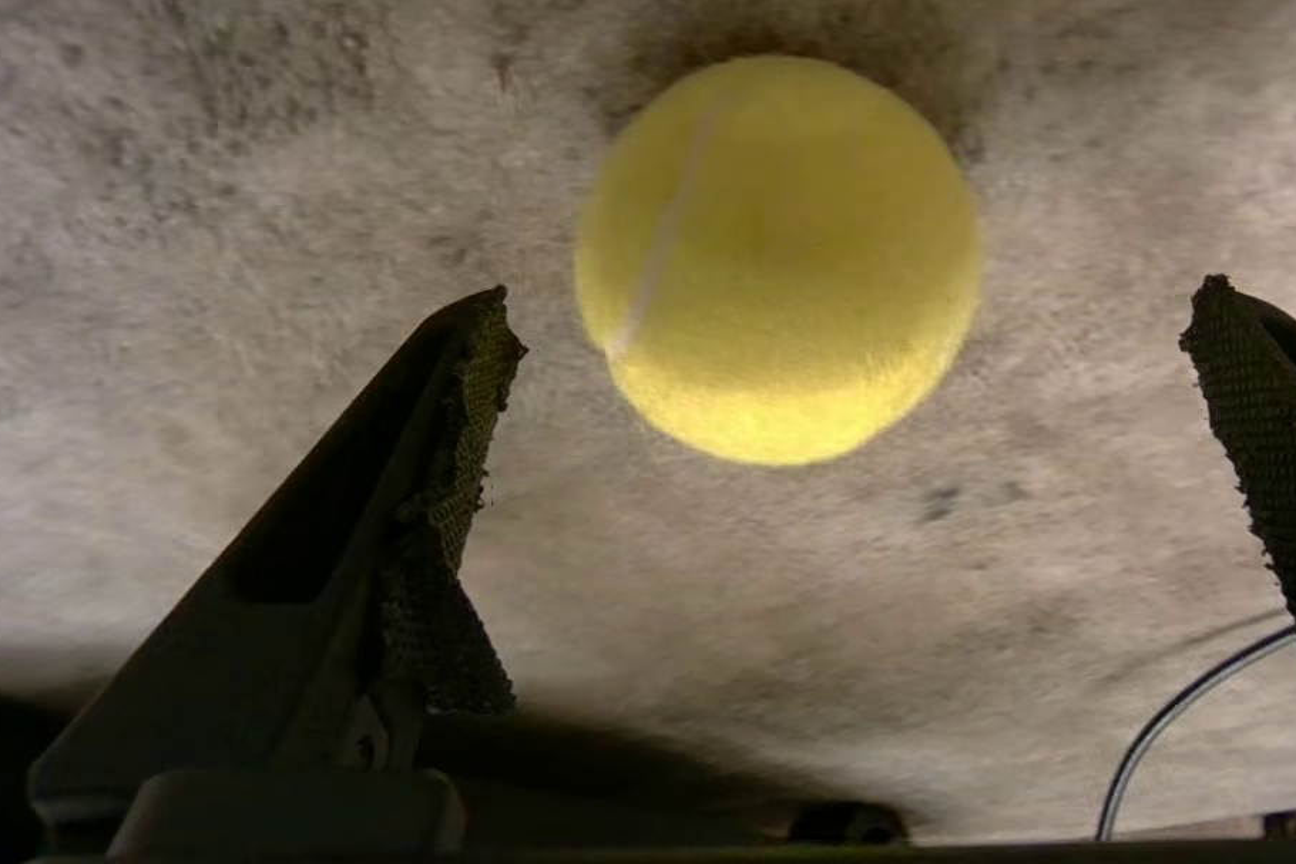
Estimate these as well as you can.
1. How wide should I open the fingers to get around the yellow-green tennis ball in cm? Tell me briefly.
Probably around 6.0 centimetres.
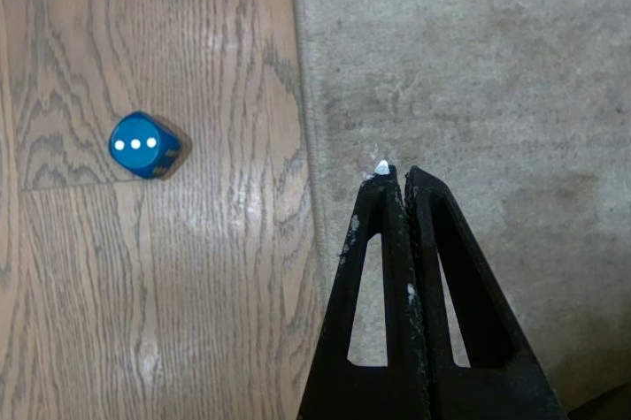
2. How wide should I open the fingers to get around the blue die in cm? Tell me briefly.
Probably around 5.8 centimetres.
